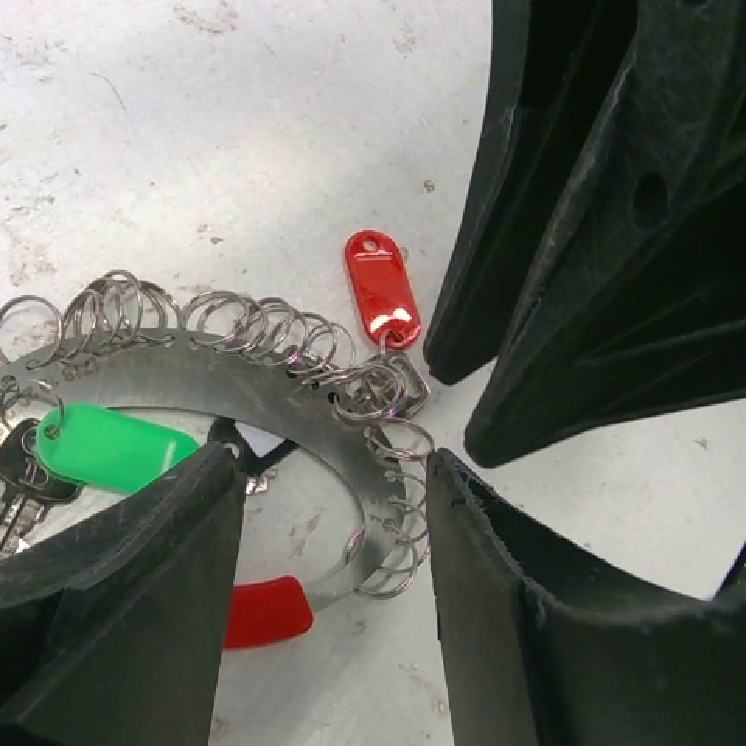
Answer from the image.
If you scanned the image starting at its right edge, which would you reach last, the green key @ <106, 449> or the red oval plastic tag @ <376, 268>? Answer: the green key
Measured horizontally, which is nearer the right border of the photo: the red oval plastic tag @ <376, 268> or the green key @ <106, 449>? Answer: the red oval plastic tag
